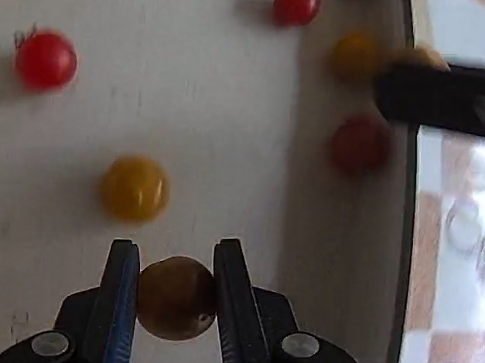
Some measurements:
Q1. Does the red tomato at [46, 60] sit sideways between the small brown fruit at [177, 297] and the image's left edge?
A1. Yes

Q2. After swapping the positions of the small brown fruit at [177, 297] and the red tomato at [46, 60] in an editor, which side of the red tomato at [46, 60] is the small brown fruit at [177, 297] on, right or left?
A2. Left

